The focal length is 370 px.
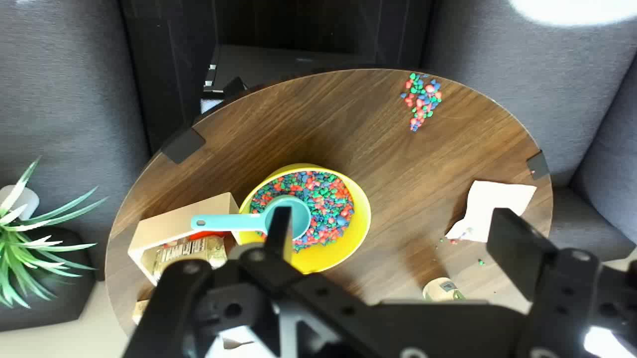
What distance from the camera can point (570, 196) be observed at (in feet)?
4.56

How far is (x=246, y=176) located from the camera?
19.59 inches

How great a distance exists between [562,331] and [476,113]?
47.5 centimetres

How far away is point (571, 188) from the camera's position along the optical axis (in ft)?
4.58

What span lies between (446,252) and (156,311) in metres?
0.63

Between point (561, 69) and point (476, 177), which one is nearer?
point (476, 177)

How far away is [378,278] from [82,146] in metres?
0.96

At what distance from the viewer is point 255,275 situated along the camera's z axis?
0.10m

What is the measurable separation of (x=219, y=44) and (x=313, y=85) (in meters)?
1.03

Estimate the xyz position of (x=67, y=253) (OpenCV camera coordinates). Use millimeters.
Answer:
(-814, 235, 1174)

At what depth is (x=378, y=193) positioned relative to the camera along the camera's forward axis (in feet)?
1.81

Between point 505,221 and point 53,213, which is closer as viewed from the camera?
point 505,221

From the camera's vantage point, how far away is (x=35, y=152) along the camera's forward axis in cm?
106.2

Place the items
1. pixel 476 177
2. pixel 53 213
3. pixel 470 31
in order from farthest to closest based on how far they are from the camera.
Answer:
pixel 53 213
pixel 470 31
pixel 476 177

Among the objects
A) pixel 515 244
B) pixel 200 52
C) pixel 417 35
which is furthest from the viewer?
pixel 417 35

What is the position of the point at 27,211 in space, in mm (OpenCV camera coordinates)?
(-870, 93, 1082)

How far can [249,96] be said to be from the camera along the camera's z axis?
17.24 inches

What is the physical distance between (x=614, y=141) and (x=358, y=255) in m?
1.08

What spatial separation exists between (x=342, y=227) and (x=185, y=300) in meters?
0.43

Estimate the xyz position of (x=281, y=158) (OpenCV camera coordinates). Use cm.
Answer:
(-5.3, -2.9, 49.1)

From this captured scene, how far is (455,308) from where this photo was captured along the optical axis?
0.09 metres

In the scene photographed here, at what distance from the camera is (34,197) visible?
1109mm

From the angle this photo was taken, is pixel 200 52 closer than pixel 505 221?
No
